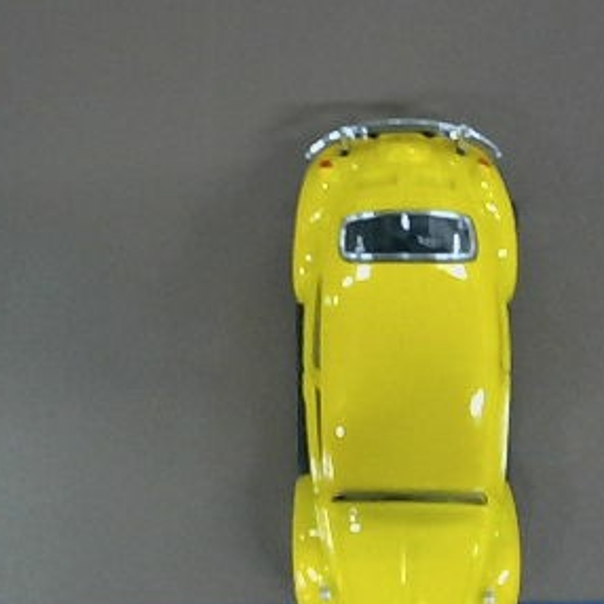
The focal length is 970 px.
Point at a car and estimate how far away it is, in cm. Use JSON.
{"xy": [408, 558], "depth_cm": 19.3}
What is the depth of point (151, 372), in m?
0.234
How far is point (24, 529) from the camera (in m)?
0.237
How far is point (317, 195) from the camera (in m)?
0.205
